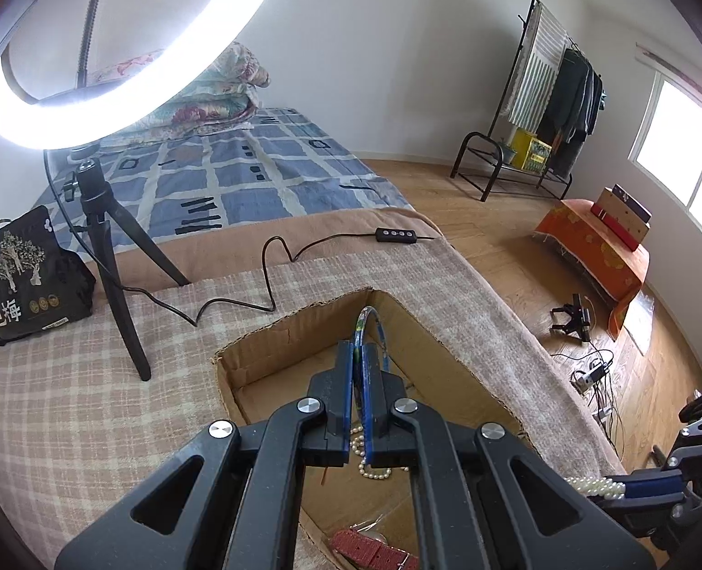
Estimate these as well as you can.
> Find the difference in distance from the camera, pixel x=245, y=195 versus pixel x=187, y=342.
~24.2 cm.
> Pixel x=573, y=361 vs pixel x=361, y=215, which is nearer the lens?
Pixel x=361, y=215.
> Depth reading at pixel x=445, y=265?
~41.5 cm.
